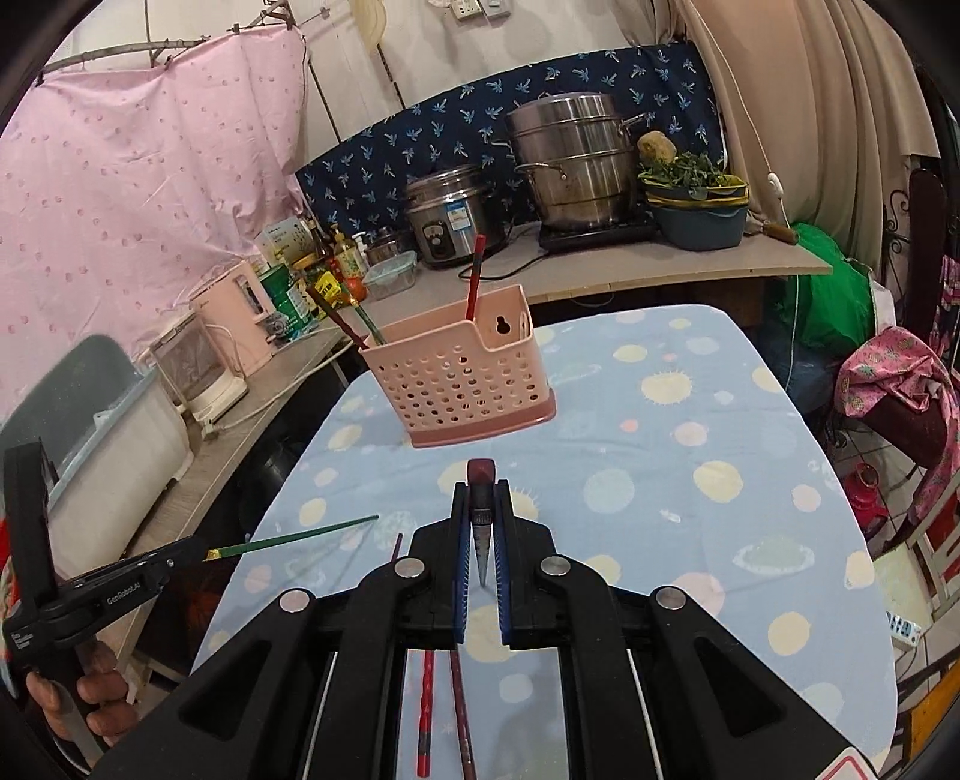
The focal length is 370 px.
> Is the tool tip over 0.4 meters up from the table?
No.
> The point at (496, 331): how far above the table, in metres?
0.10
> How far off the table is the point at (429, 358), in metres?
0.12
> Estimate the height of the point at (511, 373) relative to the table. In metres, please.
0.07
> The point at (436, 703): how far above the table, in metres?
0.00
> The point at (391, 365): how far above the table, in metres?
0.12
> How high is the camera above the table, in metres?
0.28
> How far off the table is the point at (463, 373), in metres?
0.09
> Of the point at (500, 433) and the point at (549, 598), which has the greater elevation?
point at (549, 598)
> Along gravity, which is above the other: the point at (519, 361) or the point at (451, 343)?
point at (451, 343)
